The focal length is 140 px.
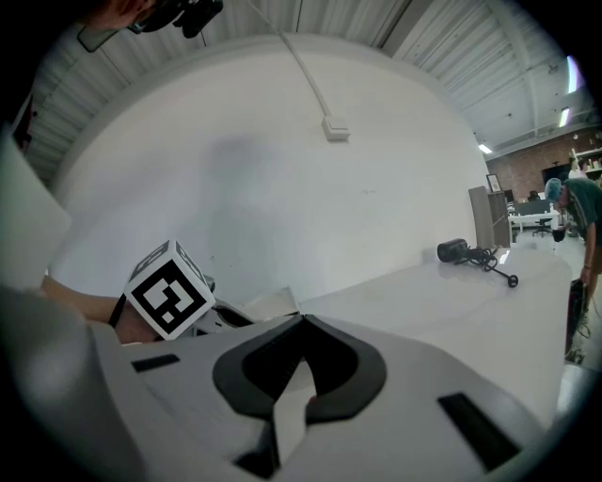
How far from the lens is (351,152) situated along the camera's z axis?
1.555ft

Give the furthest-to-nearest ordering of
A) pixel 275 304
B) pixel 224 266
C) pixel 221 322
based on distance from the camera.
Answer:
pixel 224 266 → pixel 275 304 → pixel 221 322

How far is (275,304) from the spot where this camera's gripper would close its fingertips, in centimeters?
23.8

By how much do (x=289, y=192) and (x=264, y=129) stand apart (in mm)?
269

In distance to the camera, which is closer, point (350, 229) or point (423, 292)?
point (423, 292)

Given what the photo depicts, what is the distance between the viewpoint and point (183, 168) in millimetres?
388

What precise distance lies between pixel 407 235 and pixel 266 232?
55.7 centimetres

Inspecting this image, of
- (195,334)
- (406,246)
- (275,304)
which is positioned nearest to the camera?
(195,334)

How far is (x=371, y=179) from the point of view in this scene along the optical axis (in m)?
0.49

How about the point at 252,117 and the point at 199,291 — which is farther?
the point at 252,117

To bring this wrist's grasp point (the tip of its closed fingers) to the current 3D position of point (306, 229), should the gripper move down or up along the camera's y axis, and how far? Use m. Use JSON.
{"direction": "up", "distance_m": 0.099}

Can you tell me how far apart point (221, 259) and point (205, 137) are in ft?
1.50

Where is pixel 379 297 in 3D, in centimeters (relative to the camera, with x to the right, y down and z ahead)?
(21.1, 14.9, 34.9)

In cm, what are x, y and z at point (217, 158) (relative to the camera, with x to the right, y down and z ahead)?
(-29.4, -29.5, 40.6)

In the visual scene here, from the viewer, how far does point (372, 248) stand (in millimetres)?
487

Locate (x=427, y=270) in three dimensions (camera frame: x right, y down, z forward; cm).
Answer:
(44.5, 9.6, 40.6)

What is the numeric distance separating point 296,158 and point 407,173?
500 millimetres

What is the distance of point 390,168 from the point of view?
50.1 centimetres

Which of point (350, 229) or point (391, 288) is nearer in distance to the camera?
point (391, 288)

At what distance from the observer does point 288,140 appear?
440 mm

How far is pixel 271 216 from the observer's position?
17.15 inches

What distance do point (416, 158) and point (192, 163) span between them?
0.98m

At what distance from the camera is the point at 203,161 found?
39.9 centimetres

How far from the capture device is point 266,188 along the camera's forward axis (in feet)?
1.42

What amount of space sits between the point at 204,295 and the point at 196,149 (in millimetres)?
570

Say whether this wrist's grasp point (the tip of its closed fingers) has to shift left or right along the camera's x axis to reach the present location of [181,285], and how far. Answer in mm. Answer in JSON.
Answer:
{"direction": "left", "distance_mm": 99}

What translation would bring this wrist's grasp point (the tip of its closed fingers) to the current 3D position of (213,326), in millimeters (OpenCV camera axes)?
(-94, 41, 26)
